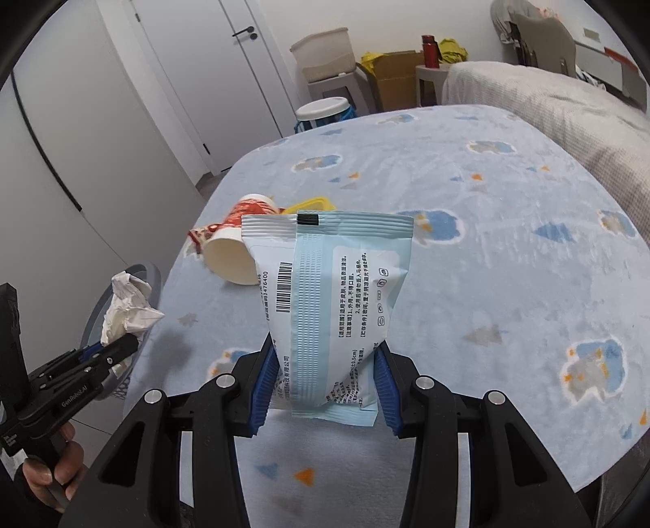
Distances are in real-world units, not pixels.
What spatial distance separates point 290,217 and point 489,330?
16.1 cm

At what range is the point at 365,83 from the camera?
1.21 meters

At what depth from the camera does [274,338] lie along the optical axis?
0.10m

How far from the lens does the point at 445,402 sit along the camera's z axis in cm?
6.3

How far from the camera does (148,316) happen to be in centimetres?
17.5

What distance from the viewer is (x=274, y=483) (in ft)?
0.42

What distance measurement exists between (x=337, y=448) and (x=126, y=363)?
0.20 meters

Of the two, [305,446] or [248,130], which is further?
[248,130]

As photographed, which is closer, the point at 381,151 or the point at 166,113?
the point at 381,151

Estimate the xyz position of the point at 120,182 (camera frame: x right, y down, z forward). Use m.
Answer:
(-0.682, -0.298, 0.578)

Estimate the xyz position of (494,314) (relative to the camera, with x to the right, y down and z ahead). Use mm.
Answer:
(131, 33, 159)

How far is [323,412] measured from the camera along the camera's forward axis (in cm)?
11.4

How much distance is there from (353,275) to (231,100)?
1.97m

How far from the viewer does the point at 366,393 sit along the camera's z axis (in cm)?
10.8

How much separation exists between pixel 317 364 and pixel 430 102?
1.43 meters

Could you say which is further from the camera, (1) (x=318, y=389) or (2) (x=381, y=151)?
(2) (x=381, y=151)

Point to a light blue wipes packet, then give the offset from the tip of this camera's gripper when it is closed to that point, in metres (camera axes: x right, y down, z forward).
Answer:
[329,301], offset (0.001, -0.025, -0.035)

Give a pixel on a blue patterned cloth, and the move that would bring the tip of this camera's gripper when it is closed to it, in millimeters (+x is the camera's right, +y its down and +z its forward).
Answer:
(488, 244), offset (153, -63, 70)

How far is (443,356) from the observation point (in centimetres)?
15.6
